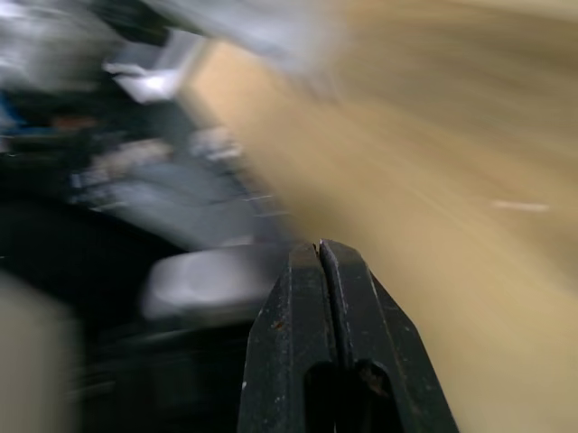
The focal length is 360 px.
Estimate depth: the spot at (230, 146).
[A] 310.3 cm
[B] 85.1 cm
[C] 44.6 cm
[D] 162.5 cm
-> C
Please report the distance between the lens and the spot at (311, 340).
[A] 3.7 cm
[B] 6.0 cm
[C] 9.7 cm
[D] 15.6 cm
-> B
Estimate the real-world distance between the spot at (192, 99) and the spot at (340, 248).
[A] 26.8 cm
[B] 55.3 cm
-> B
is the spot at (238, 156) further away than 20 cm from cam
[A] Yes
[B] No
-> A
